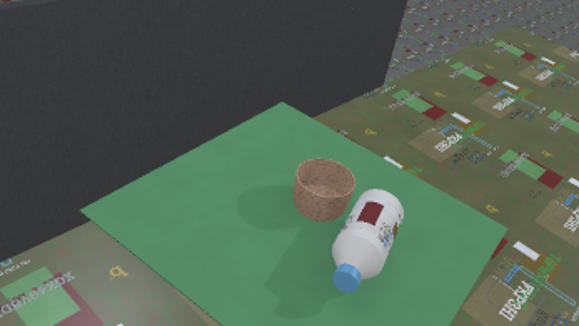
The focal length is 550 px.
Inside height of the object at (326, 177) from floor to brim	4.4cm
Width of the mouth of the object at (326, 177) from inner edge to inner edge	7.8cm
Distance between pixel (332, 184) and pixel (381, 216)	13.3cm
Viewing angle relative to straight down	52°
